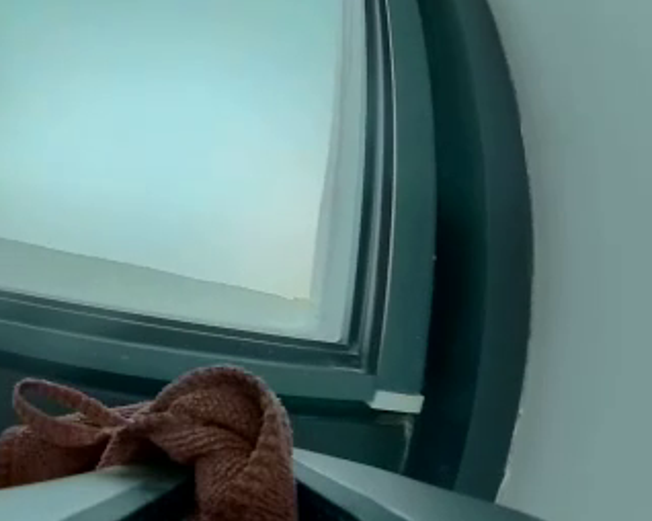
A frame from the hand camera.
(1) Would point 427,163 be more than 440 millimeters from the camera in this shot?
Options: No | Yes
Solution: No
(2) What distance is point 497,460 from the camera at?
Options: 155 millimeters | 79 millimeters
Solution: 155 millimeters
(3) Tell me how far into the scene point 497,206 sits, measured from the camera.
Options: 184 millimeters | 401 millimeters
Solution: 184 millimeters
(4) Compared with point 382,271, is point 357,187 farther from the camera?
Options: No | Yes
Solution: Yes
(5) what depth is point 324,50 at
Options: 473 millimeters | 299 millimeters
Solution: 299 millimeters
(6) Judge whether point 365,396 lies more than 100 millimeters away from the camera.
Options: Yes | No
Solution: Yes
